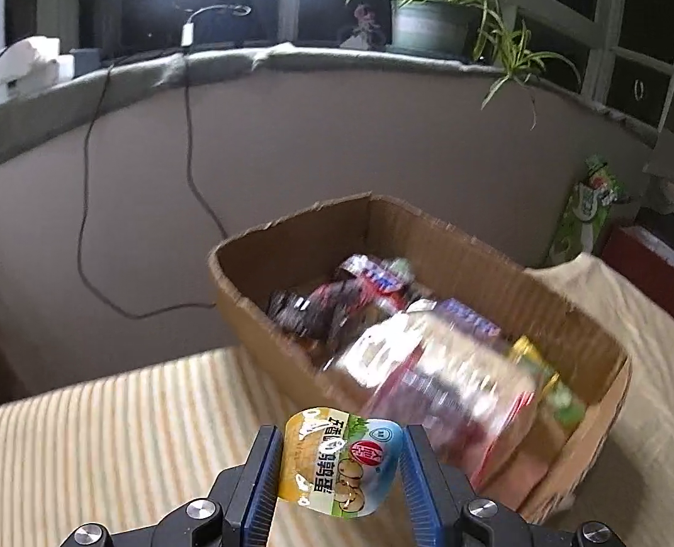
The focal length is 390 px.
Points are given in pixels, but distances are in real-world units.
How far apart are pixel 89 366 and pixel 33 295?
0.162 m

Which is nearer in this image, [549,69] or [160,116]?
[160,116]

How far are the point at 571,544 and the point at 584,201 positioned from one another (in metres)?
0.891

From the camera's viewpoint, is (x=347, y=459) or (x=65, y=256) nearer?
(x=347, y=459)

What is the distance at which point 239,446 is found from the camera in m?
0.201

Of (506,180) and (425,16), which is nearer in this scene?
(425,16)

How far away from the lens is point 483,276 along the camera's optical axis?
0.931ft

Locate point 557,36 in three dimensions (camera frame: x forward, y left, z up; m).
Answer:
(1.318, -0.982, 1.144)

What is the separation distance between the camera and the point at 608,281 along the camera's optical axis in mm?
364

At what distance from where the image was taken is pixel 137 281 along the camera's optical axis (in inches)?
19.81

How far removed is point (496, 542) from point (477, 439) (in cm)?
9.1

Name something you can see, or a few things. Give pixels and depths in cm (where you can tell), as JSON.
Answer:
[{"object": "cardboard box", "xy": [595, 415]}, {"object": "potted plant", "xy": [438, 13], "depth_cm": 51.1}]

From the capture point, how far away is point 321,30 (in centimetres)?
106.5

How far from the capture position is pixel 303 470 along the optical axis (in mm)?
99

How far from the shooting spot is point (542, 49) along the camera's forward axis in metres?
1.350

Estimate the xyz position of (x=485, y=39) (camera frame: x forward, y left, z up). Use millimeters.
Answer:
(451, -205, 344)

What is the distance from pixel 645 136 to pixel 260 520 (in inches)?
46.77

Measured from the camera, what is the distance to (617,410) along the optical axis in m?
0.155
